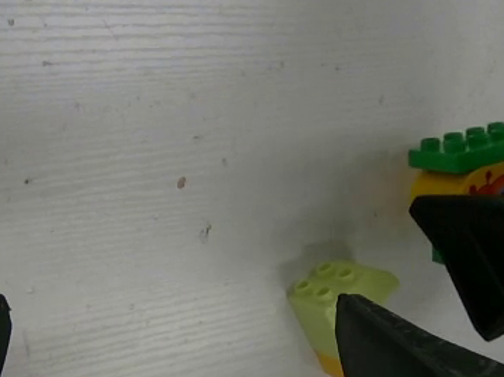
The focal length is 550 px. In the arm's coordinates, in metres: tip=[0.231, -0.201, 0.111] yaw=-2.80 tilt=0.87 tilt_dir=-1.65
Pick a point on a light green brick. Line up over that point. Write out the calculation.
Light green brick: at (313, 296)
Spot straight below the gripper: (75, 261)
Error right in the picture ≈ 0.116 m
Error up in the picture ≈ -0.024 m
Picture right, in the arm's axes = (cos(yaw), sin(yaw)) = (cos(-2.80), sin(-2.80)) = (-0.942, -0.335)
Picture up, in the arm's axes = (-sin(yaw), cos(yaw)) = (0.335, -0.942)
Move = error right × picture right + error up × picture up = 0.116 × (-0.942, -0.335) + (-0.024) × (0.335, -0.942) = (-0.117, -0.016) m
Target = tip + move = (0.231, -0.201) + (-0.117, -0.016) = (0.114, -0.217) m
Length of the move = √((-0.117)² + (-0.016)²) = 0.118 m
Lined up already (within 0.02 m)? 0.118 ≥ 0.02, so no
